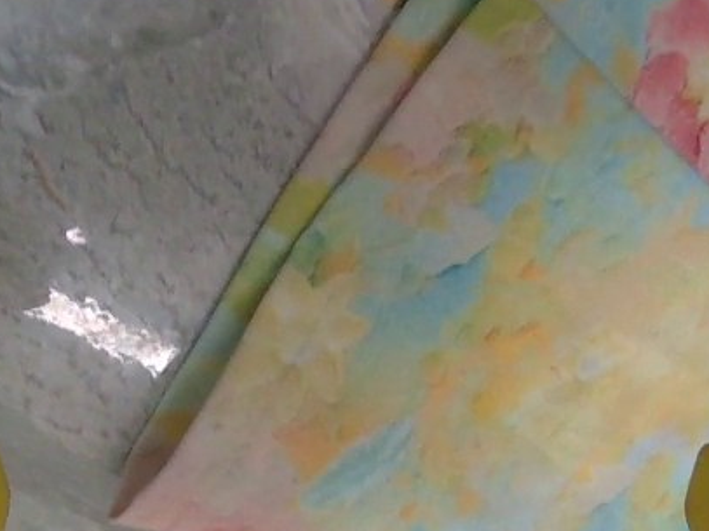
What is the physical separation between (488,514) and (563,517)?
0.081ft

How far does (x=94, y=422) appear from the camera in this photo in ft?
0.426

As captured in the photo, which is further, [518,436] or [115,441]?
[518,436]

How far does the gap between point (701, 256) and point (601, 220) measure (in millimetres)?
29

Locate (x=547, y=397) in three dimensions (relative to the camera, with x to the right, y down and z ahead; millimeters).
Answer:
(45, 31, 163)

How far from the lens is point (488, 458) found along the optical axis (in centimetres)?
16.5

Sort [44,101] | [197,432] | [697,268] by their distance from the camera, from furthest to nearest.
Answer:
[697,268]
[197,432]
[44,101]

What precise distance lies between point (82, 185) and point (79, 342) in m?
0.030

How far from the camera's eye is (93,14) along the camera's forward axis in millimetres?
99

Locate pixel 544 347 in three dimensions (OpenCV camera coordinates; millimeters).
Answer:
(43, 18, 156)

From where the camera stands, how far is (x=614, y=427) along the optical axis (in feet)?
0.566

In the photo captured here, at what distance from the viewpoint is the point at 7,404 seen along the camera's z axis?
123mm

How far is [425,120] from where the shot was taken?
12.3cm

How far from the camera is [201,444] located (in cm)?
13.0

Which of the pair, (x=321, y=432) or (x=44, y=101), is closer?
(x=44, y=101)

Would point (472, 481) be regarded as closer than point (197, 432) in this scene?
No

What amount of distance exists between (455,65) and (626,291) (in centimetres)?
6.9

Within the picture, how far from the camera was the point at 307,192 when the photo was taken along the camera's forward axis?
12.2cm

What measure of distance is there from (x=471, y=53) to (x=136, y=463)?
0.325 feet

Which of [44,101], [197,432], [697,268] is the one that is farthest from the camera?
[697,268]

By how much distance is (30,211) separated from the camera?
0.358 feet

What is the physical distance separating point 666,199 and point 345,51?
0.261 feet

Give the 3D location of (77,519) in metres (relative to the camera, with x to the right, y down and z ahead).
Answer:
(-0.056, 0.051, 0.138)
